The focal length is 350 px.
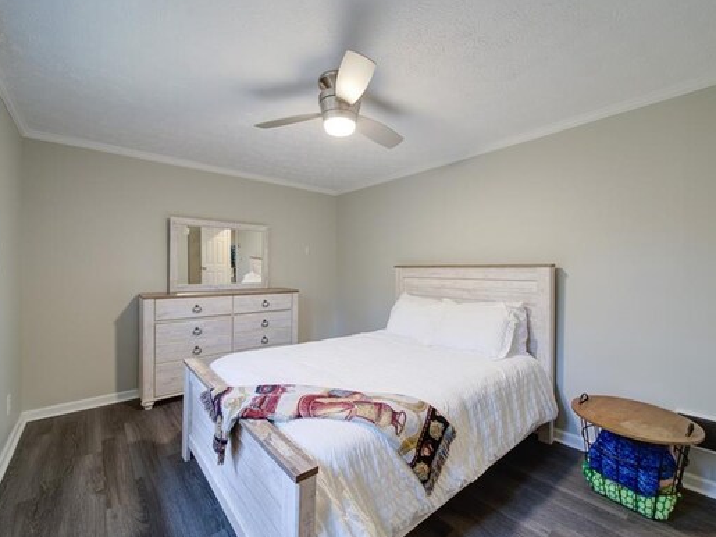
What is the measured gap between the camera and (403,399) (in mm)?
1622

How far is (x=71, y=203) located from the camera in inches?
122

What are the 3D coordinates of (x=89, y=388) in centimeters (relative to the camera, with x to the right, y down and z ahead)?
(-233, 105, 320)

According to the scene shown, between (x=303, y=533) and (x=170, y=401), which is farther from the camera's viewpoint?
(x=170, y=401)

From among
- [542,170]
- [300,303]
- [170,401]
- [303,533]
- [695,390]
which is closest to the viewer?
[303,533]

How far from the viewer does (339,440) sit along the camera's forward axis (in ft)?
4.35

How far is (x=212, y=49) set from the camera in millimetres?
1714

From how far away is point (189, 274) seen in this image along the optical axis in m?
3.67

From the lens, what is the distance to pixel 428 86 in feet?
6.61

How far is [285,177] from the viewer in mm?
4112

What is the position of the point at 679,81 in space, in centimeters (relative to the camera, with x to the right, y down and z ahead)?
(184, -107, 189)

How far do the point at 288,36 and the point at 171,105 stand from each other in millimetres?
1161

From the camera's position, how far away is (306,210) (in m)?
4.55

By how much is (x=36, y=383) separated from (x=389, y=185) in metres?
3.66

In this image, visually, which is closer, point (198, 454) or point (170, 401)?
point (198, 454)

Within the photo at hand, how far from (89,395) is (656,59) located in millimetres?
4682

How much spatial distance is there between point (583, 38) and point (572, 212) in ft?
4.11

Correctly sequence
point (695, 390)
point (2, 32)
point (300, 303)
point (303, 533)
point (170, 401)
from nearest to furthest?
point (303, 533) < point (2, 32) < point (695, 390) < point (170, 401) < point (300, 303)

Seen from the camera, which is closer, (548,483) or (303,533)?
(303,533)

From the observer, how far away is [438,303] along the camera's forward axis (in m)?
2.95

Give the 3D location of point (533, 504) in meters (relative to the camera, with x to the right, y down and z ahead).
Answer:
(0.96, 1.28, 1.88)

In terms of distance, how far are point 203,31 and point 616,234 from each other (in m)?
2.65

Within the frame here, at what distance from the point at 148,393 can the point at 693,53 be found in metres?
4.31
